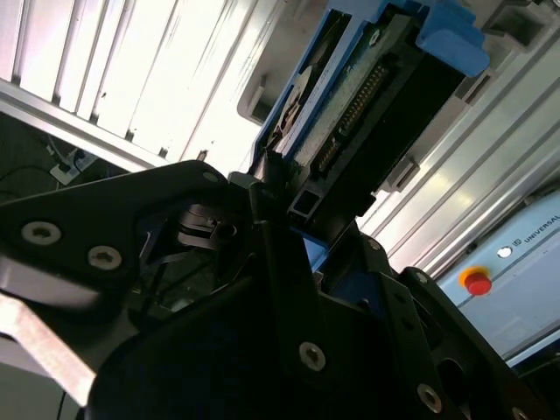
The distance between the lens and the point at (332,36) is 0.159 meters.
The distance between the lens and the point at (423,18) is 0.093 meters.
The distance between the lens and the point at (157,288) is 1.239 meters.
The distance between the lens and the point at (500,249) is 0.425 meters.
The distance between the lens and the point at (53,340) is 0.061 meters.
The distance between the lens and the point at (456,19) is 0.088 meters.
